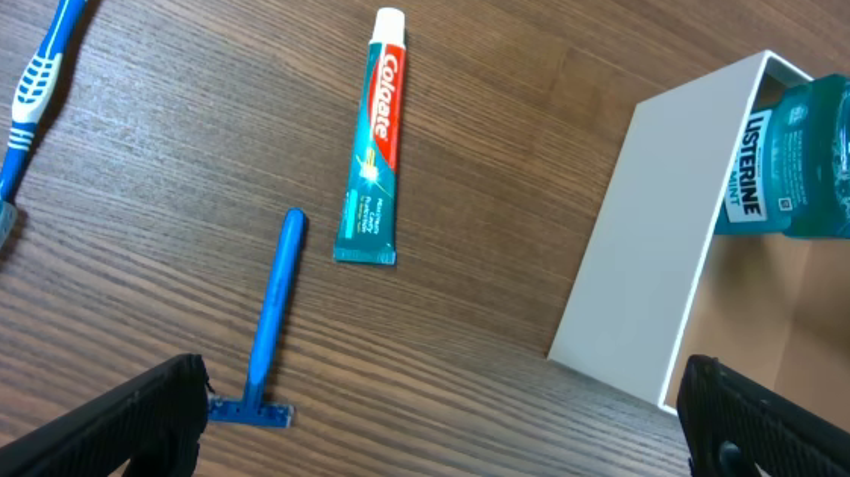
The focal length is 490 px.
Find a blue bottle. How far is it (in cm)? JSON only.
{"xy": [831, 149], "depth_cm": 21.1}
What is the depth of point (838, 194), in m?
0.209
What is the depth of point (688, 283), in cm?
22.0
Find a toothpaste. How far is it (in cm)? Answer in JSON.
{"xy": [365, 232], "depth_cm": 27.0}
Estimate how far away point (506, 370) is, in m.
0.298
